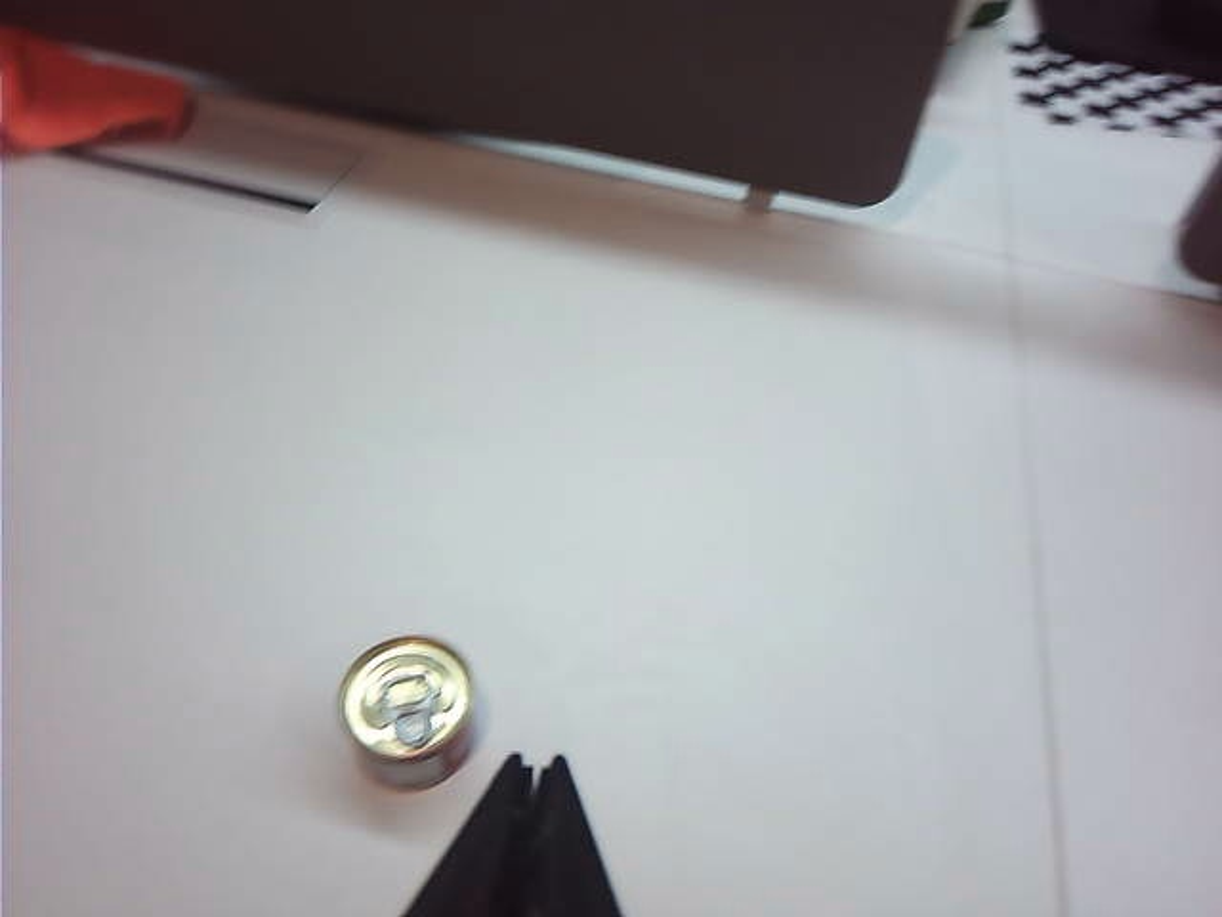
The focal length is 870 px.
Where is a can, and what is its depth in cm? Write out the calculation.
Location: (405, 692)
Opposite edges: (406, 637), (406, 788)
Span in pixels = 788 - 637 = 151 px
Real span ~ 6.2 cm
Distance = focal length * real span / span in pixels = 870 * 6.2 / 151 = 35.7 cm
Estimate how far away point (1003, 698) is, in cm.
42.6
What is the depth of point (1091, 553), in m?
0.494
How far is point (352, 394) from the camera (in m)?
0.529
